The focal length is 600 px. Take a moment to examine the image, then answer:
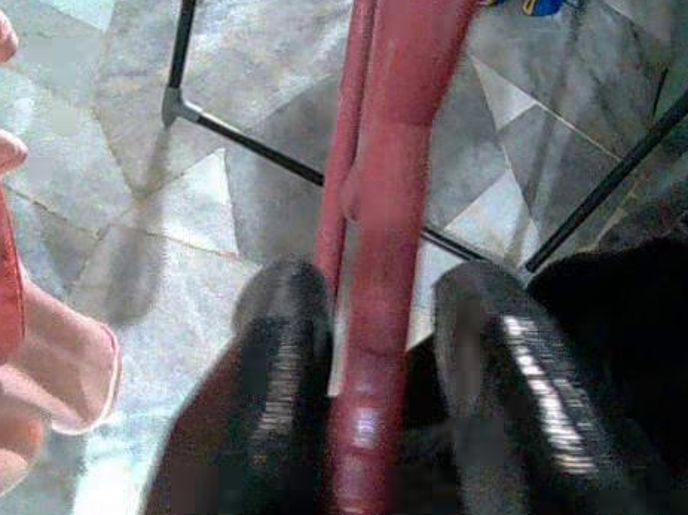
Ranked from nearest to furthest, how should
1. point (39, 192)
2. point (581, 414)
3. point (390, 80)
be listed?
point (581, 414)
point (390, 80)
point (39, 192)

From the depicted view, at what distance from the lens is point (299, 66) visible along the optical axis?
0.854 meters

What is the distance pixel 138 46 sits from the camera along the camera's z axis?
814 mm

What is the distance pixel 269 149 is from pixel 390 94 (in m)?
0.738

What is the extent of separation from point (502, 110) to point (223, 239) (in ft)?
1.515

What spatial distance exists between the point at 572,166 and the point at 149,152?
1.998ft

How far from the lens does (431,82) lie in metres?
0.081

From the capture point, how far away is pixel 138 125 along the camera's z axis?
782 mm

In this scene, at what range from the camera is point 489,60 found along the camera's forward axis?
920 millimetres

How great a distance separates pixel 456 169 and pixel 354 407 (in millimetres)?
805

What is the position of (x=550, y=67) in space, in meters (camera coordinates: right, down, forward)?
(0.327, -0.302, 0.939)

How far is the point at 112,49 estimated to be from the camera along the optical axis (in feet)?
2.643

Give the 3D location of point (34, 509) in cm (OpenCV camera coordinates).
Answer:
(-32.5, 26.5, 62.4)

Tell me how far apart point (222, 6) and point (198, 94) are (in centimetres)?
15.1

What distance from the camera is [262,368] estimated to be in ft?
0.215

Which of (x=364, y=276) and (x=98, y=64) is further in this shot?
(x=98, y=64)

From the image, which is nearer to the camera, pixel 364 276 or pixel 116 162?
pixel 364 276

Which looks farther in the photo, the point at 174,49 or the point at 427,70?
the point at 174,49

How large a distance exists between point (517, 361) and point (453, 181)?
31.42 inches

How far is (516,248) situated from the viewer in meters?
0.832

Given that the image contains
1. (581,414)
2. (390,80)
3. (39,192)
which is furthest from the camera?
(39,192)

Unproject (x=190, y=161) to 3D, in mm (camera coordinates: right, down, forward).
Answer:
(-202, -128, 782)

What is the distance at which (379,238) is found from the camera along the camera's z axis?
8.4 cm
